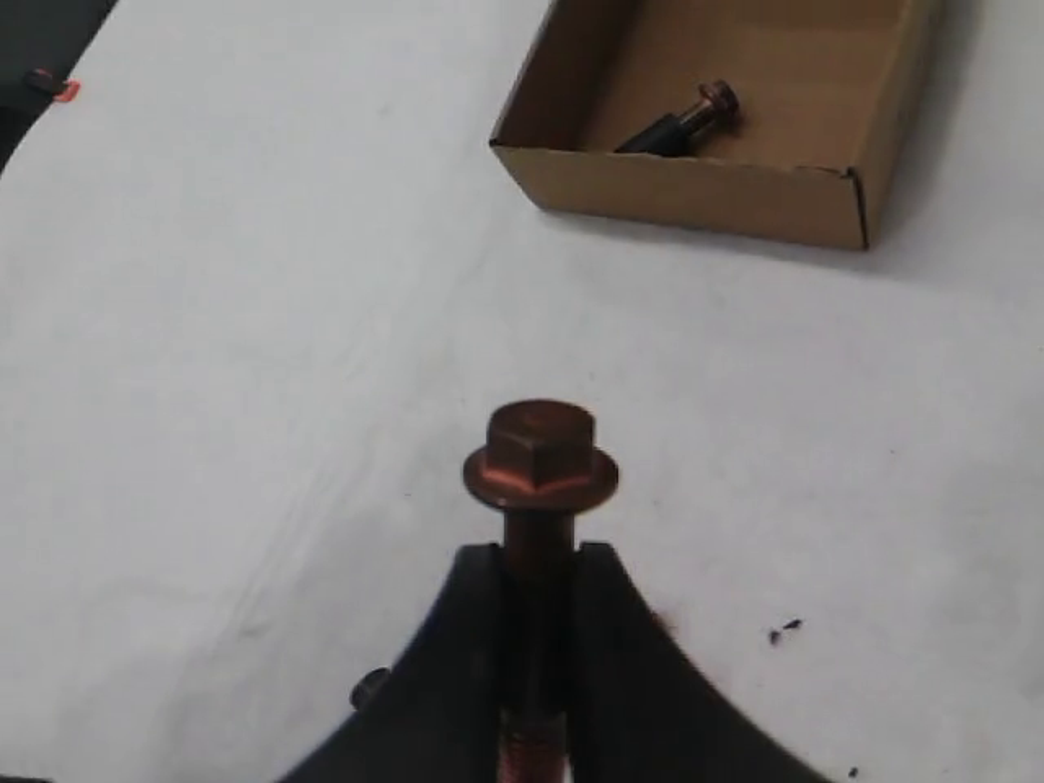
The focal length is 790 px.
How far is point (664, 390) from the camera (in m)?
0.314
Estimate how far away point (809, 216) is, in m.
0.293
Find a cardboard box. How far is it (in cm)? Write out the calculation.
Pixel: (685, 194)
Edge pixels: (518, 75), (906, 127)
Size in pixels = sqrt((906 - 518)^2 + (127 - 75)^2) = 391 px
Real size: about 15.4 cm
Distance = focal length * real size / size in pixels = 790 * 15.4 / 391 = 31.1 cm
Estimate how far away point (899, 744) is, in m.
0.237
